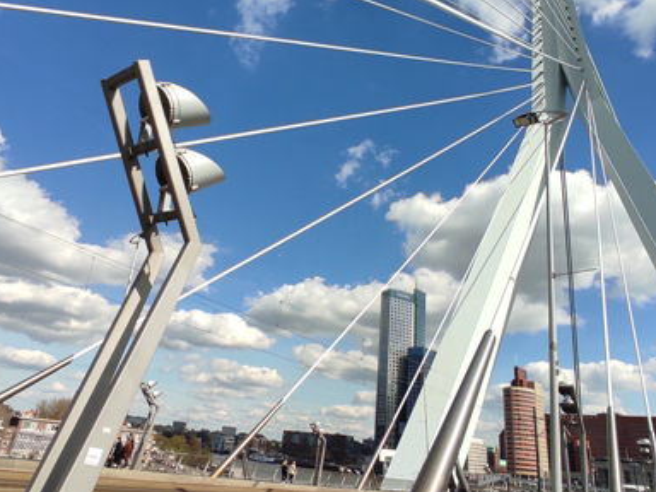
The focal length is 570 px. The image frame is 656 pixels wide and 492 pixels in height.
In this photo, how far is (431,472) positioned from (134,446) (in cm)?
1708

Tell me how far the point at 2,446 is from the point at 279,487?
343 inches

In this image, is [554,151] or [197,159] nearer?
[197,159]

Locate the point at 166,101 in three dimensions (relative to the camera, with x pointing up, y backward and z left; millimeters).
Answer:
(1072, -4132, 1194)

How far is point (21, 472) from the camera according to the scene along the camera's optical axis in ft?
39.9

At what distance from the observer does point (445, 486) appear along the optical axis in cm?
465

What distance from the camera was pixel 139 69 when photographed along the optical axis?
13.2ft

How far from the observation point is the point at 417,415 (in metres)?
15.4

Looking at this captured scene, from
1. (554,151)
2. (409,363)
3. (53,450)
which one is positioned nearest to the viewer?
(53,450)

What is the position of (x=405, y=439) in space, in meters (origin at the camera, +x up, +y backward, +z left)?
(-5.13, -15.49, -2.06)

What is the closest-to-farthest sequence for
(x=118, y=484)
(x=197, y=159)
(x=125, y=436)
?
(x=197, y=159)
(x=118, y=484)
(x=125, y=436)

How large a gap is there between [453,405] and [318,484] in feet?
60.1

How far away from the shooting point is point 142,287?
417cm

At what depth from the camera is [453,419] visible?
4934mm

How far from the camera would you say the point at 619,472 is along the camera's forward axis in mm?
12227

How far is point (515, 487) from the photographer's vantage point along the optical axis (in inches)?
2068

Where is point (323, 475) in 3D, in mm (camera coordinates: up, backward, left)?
(-10384, -26479, 212)

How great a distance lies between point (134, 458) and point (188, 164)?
1494cm

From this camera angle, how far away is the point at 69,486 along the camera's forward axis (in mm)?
3384

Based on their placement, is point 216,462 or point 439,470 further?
point 216,462

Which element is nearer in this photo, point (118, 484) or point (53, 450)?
point (53, 450)

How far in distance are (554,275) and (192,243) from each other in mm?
8459

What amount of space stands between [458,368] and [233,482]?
7.55m
